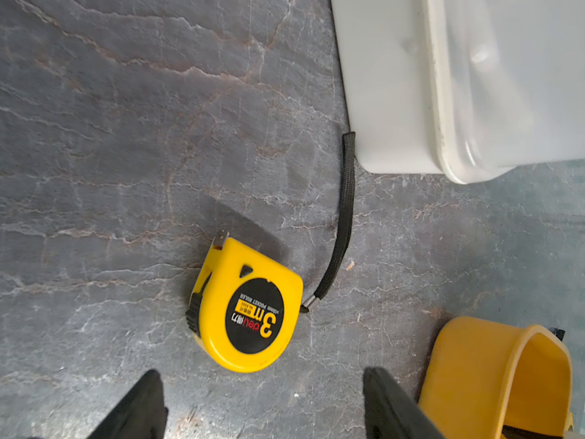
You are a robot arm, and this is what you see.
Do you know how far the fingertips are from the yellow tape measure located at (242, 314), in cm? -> 5.3cm
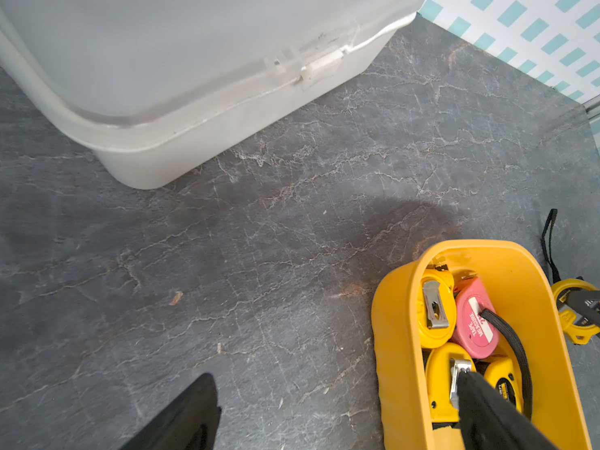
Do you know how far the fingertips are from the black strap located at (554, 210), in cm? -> 44.7cm
